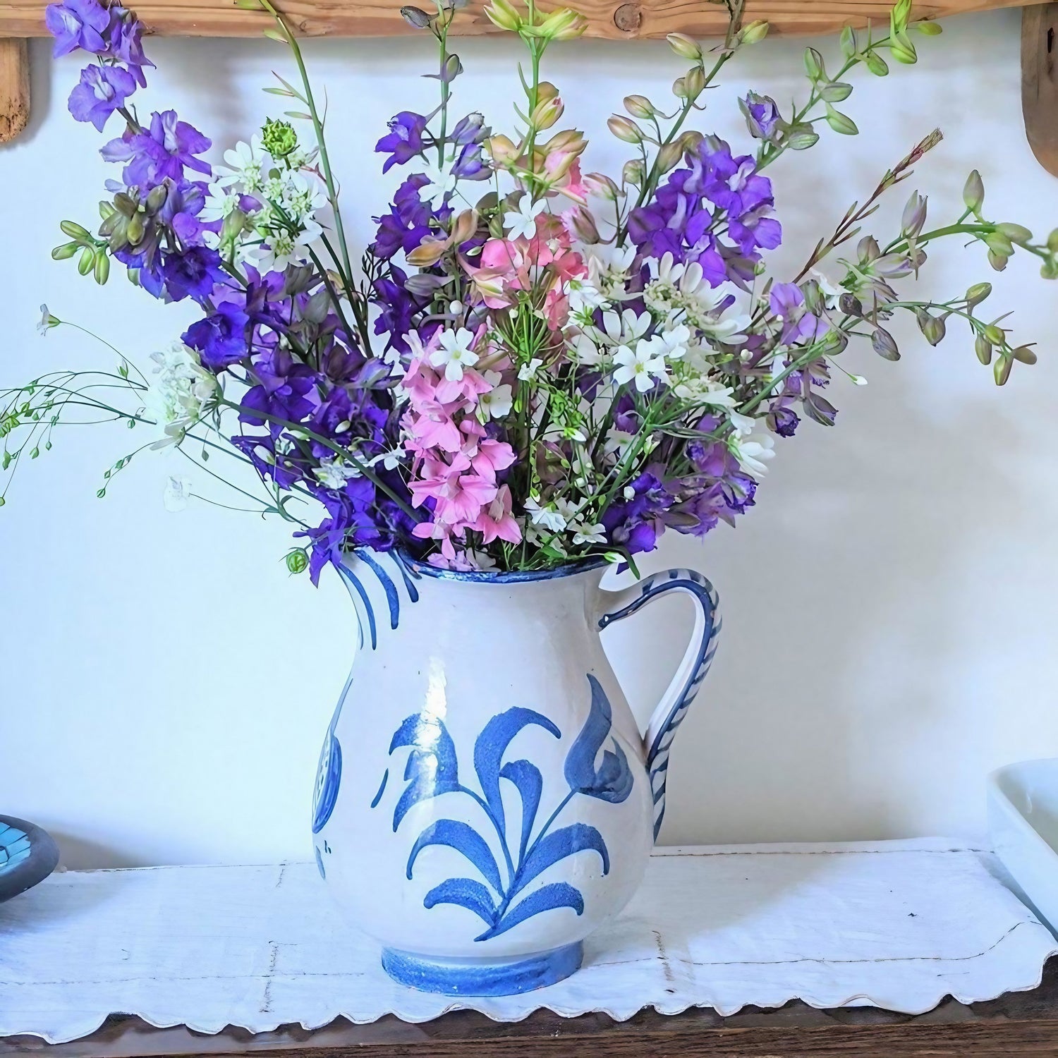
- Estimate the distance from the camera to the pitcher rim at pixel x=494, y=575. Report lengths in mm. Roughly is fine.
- around 879 mm
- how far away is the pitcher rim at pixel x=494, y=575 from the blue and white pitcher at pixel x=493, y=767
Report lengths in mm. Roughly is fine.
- around 96 mm
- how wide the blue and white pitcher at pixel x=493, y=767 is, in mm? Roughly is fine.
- around 217 mm
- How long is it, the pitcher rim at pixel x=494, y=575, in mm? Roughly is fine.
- around 128 mm
